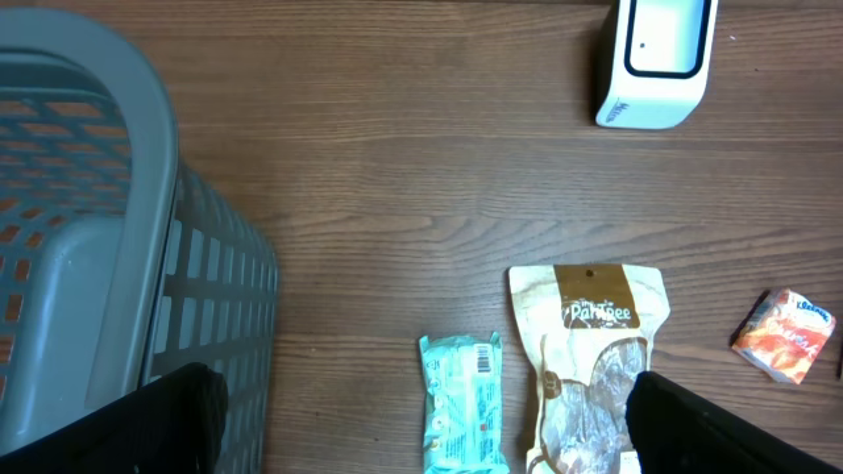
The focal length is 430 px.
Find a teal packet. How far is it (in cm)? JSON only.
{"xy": [461, 360], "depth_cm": 39.5}
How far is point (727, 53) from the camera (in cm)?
47.1
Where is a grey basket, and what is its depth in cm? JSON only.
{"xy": [138, 269], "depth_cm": 13.1}
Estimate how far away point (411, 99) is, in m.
0.47
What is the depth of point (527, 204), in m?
0.44
